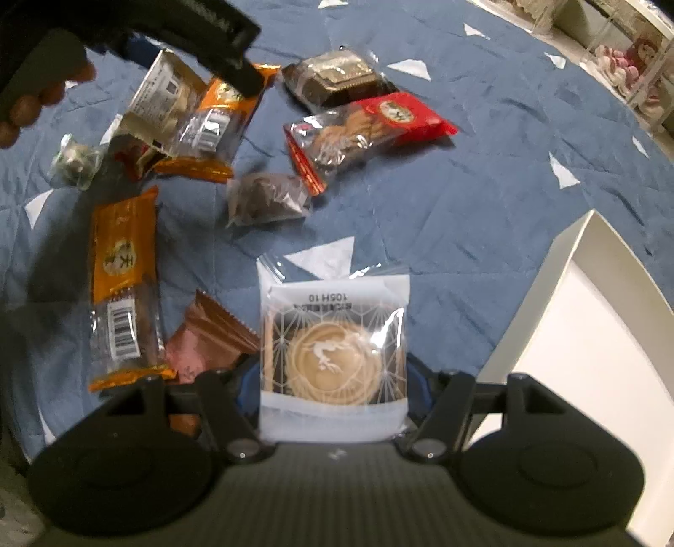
Kindly provide the distance between the point at (468, 503) and the white box at pixel (589, 319). [centimeters] Leave out the unit.
22.2
Give an estimate of the distance between the point at (239, 429) and the point at (429, 27). [centimeters] Leave out the unit.
42.6
Order the white box at pixel (589, 319) and the point at (239, 429) by distance to the camera: which is closest?
point at (239, 429)
In terms of distance from the camera, does the point at (429, 27) exceed the point at (468, 503)?
Yes.
Find the depth of the point at (175, 231). [centimeters] Leave out the unit.
18.6
Tell me which of the point at (463, 464) and the point at (154, 309) is more distant from the lens.
point at (154, 309)
what is distance of the point at (449, 343) to the camera
[centimeters] Leave out the unit.
17.9
Estimate, in the real 3D scene, the distance from the point at (154, 309) to the point at (449, 343). [centimeters] Leave out the unit.
17.5
